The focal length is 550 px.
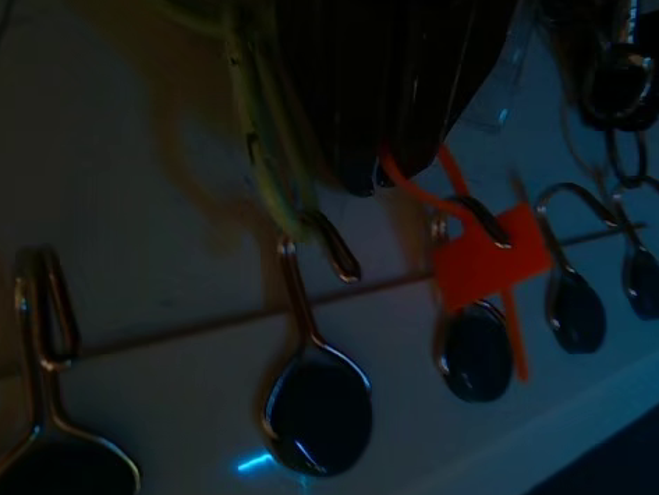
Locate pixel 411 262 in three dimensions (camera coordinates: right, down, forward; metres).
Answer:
(0.018, 0.003, 0.121)

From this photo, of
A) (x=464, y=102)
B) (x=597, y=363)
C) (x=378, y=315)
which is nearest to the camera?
(x=464, y=102)

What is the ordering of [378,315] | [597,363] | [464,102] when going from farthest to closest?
[597,363]
[378,315]
[464,102]

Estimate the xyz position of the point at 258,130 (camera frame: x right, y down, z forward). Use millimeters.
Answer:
(-11, -19, 89)

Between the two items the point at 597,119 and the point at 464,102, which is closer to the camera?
the point at 464,102

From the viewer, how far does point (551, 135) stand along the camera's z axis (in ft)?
0.524

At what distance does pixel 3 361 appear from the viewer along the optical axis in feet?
0.256

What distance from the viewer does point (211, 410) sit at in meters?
0.094

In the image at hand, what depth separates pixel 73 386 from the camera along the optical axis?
0.269ft

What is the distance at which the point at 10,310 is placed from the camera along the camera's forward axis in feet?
0.261

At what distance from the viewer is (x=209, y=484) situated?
0.303ft

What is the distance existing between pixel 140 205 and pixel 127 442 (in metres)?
0.038

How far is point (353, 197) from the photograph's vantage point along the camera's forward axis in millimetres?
113

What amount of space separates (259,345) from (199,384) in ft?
0.042

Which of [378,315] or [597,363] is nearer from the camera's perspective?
[378,315]

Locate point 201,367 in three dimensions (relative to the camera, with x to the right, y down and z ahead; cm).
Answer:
(-2.2, 2.0, 9.4)

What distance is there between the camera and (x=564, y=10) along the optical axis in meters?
0.164

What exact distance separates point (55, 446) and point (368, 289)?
0.062 meters

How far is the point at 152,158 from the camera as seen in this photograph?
9.3 centimetres

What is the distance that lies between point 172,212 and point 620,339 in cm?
13.8

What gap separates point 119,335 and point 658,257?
0.172m

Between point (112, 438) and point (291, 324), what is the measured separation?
0.118 ft

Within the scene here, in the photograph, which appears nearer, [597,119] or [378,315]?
[378,315]
